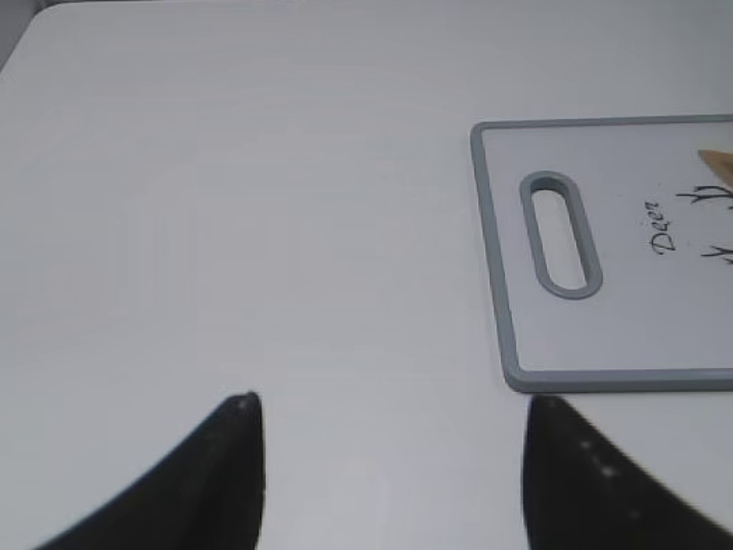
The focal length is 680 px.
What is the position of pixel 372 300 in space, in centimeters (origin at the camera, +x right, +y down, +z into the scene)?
(0.4, 1.6, 42.3)

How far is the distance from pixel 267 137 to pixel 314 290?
15.5 cm

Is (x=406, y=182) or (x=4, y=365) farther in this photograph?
(x=406, y=182)

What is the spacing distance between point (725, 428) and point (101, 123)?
18.93 inches

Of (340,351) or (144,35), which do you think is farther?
(144,35)

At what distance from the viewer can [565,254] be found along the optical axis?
43.7 centimetres

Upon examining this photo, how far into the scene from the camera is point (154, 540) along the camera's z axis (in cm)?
7.5

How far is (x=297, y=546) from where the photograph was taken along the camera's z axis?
1.089 feet

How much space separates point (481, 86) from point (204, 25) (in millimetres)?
264

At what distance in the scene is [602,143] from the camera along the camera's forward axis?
49.6 centimetres

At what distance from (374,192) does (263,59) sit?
0.193m

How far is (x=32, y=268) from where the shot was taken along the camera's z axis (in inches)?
17.80

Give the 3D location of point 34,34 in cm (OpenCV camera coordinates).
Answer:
(-30.2, -21.9, 63.3)

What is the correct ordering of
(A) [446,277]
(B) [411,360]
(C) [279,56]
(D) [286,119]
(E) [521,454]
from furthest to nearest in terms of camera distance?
(C) [279,56], (D) [286,119], (A) [446,277], (B) [411,360], (E) [521,454]

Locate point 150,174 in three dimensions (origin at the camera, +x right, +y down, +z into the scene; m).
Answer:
(-0.157, -0.074, 0.505)

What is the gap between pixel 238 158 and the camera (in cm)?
51.2

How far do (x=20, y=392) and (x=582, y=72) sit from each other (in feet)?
1.538

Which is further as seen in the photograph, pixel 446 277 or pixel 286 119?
pixel 286 119

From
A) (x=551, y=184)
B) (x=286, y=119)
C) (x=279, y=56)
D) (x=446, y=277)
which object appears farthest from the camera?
(x=279, y=56)

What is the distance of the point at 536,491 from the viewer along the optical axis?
0.110 meters

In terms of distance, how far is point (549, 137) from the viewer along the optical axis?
1.647 ft

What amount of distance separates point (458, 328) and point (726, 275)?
0.549 ft

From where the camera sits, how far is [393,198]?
0.479 meters
